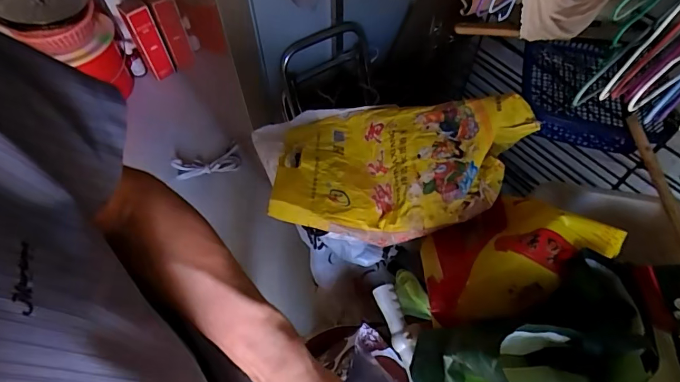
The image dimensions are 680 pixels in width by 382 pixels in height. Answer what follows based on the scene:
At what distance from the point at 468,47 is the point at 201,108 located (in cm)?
116.2

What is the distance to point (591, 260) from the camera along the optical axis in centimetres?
63.7

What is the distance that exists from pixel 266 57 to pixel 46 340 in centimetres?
106.1

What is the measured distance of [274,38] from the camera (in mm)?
1093

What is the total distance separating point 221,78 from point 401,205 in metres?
1.280

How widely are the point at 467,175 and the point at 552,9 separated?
281 mm

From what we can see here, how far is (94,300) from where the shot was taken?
0.805 feet

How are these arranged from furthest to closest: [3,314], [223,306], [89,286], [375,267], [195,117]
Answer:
[195,117] → [375,267] → [223,306] → [89,286] → [3,314]

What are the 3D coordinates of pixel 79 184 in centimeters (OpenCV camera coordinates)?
(-17.8, -0.5, 28.6)

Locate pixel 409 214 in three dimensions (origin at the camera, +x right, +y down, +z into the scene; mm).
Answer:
(123, 39, 736)

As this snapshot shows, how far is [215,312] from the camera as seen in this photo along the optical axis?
377mm

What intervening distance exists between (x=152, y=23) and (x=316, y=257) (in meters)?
1.305

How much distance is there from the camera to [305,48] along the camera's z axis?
1178 mm

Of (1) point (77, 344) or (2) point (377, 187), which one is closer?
(1) point (77, 344)

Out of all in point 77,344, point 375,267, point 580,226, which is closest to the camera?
point 77,344

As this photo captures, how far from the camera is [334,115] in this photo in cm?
95.6

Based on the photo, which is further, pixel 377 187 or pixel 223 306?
pixel 377 187

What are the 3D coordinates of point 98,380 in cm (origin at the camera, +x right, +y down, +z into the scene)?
(-13.1, 10.2, 23.4)

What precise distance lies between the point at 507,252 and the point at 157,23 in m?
1.664

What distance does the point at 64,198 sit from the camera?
25.3cm

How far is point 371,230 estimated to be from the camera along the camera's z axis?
2.556 feet

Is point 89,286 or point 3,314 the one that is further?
point 89,286

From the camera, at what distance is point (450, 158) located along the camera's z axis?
29.06 inches
